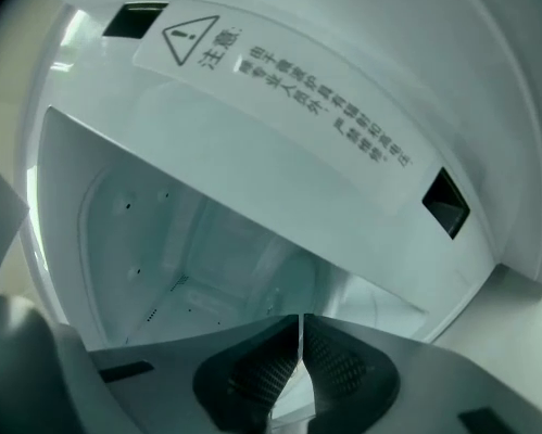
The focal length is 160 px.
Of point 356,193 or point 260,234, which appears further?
point 260,234

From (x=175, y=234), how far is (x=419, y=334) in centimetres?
30.5

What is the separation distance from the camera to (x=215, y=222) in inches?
11.53

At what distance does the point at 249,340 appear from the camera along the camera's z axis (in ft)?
0.163

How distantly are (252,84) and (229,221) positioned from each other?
0.878ft

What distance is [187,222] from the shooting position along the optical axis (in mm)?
267

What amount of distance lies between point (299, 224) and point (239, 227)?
0.266 metres

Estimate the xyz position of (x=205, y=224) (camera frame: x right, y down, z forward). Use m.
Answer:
(-0.119, 0.012, 0.294)

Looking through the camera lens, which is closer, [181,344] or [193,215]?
[181,344]

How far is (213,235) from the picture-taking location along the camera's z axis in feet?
0.985

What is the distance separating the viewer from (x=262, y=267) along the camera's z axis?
1.018 ft

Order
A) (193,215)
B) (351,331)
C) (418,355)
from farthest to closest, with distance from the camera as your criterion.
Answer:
(193,215), (351,331), (418,355)

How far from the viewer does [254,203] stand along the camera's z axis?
0.131 ft

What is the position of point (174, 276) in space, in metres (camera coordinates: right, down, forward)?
(-0.192, 0.111, 0.292)

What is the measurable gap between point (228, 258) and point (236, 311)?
124 millimetres

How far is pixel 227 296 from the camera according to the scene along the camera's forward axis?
33.8cm

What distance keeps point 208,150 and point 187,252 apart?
314 millimetres

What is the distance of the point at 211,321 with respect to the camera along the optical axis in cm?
28.2

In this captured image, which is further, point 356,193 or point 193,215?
point 193,215

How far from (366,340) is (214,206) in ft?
0.927

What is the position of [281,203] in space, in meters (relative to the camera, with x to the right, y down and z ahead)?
(0.002, -0.003, 0.033)

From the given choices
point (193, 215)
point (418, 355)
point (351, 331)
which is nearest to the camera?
point (418, 355)

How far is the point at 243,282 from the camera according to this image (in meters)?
0.327
